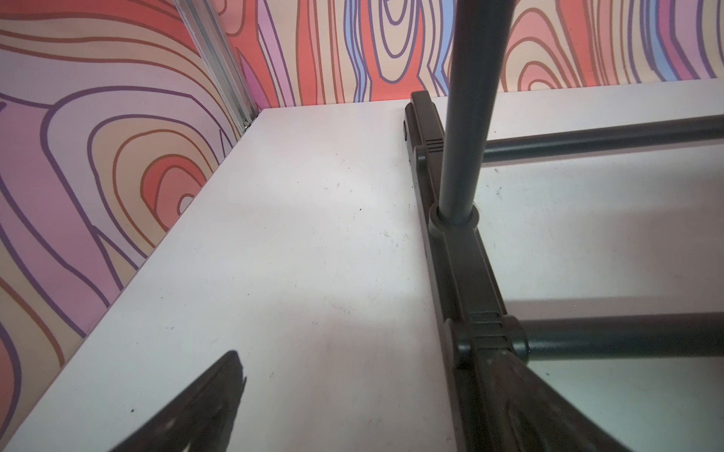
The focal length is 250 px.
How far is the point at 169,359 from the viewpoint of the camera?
0.180 metres

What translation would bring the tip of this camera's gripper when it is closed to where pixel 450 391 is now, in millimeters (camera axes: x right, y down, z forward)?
(50, 40, 50)

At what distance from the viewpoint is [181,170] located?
34.9cm

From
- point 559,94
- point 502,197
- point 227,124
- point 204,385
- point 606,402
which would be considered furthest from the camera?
point 227,124

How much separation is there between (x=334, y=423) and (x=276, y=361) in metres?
0.053

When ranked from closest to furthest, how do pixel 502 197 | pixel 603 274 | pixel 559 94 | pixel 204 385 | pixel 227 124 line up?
pixel 204 385, pixel 603 274, pixel 502 197, pixel 559 94, pixel 227 124

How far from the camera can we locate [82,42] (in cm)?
24.4

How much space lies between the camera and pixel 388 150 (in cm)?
30.5

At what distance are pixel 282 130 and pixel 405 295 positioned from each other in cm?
29.6

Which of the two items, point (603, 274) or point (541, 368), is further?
point (603, 274)

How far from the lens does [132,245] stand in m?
0.289

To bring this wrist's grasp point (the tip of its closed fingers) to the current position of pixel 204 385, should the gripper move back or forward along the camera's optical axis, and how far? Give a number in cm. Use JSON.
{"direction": "back", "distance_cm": 2.0}

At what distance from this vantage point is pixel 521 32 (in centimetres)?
34.2

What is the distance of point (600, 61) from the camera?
35.2 centimetres

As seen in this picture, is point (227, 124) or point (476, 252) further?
point (227, 124)

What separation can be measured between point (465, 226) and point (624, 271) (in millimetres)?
119

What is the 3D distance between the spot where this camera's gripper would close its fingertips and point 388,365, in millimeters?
75

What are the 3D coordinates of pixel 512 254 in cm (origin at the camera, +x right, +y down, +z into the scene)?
(11.5, 2.4, 19.6)

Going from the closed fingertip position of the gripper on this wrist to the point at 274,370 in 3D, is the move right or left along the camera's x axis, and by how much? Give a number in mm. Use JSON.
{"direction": "left", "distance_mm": 59}

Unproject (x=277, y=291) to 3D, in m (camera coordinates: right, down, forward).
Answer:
(-0.069, 0.052, 0.204)

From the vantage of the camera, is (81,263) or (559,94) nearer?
(81,263)

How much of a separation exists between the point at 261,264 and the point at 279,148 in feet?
0.582

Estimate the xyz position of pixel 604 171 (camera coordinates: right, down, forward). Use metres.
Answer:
(0.225, -0.044, 0.236)

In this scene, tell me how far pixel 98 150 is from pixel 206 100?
172 mm

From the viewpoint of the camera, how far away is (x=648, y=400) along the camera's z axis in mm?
133

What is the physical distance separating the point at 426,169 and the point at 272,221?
15.6 cm

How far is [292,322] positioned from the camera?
186mm
